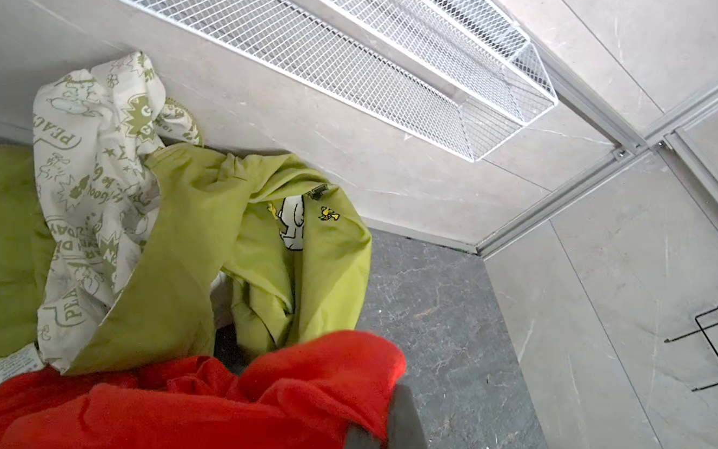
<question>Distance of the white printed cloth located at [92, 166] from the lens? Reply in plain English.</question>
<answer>The scene depth at the white printed cloth located at [92, 166] is 39 cm.</answer>
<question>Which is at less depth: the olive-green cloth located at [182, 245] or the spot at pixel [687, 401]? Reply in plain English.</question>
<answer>Weighing the olive-green cloth located at [182, 245] against the spot at pixel [687, 401] for camera distance, the nearer is the olive-green cloth located at [182, 245].</answer>
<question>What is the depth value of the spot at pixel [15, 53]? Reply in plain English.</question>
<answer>The z-distance from the camera to the spot at pixel [15, 53] is 41 cm.</answer>
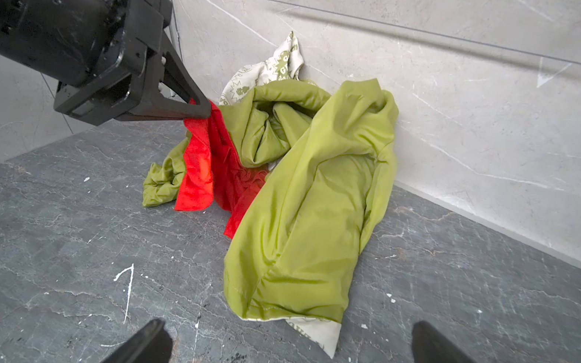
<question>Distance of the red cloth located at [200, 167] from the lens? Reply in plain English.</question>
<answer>The scene depth at the red cloth located at [200, 167] is 25 cm.</answer>
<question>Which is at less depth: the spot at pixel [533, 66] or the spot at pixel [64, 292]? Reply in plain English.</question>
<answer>Weighing the spot at pixel [533, 66] against the spot at pixel [64, 292] for camera distance, the nearer is the spot at pixel [64, 292].</answer>
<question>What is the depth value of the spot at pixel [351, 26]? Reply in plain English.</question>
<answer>The z-distance from the camera to the spot at pixel [351, 26] is 42 cm.</answer>
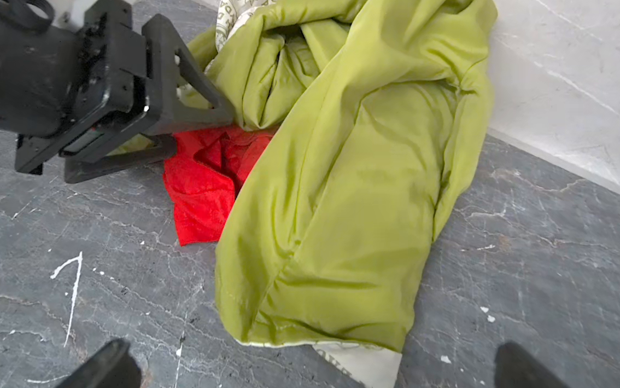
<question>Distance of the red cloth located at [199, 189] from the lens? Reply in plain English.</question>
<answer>The scene depth at the red cloth located at [199, 189] is 29 cm.</answer>
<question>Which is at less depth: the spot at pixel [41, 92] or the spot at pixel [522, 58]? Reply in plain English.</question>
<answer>Weighing the spot at pixel [41, 92] against the spot at pixel [522, 58] for camera distance, the nearer is the spot at pixel [41, 92].</answer>
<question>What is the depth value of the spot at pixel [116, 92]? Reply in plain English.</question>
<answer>The z-distance from the camera to the spot at pixel [116, 92] is 18 cm.</answer>
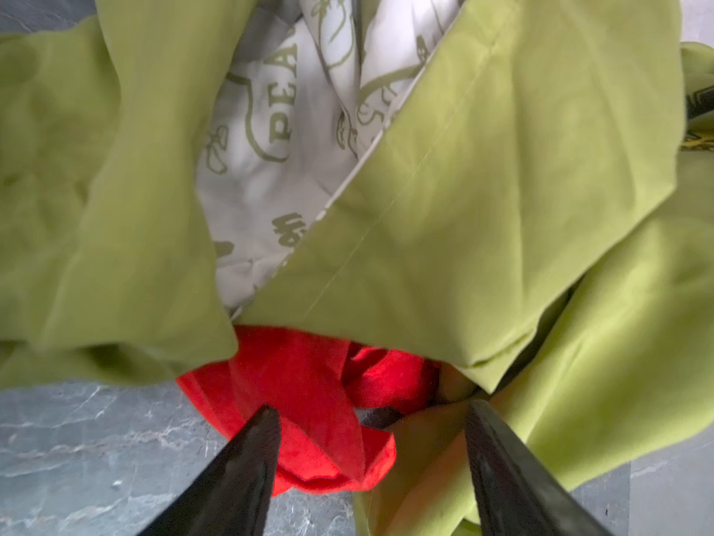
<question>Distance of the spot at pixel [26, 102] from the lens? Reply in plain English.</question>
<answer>The scene depth at the spot at pixel [26, 102] is 10 cm.</answer>
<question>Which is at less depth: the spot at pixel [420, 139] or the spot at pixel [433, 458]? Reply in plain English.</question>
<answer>Weighing the spot at pixel [420, 139] against the spot at pixel [433, 458] for camera distance, the nearer is the spot at pixel [420, 139].</answer>
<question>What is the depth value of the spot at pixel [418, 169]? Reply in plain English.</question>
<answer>The z-distance from the camera to the spot at pixel [418, 169] is 9 cm.</answer>
